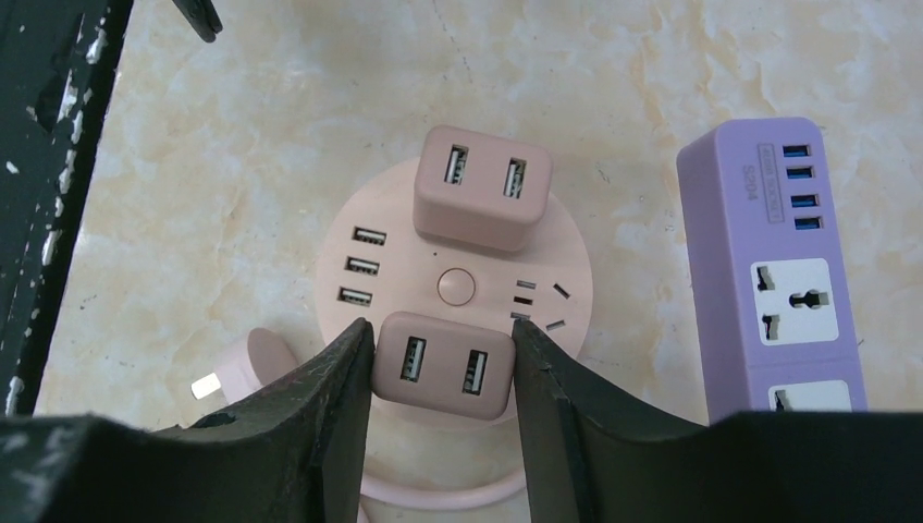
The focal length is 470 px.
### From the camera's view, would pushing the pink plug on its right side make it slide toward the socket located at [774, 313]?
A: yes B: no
B

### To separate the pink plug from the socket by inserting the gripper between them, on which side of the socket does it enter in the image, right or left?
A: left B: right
A

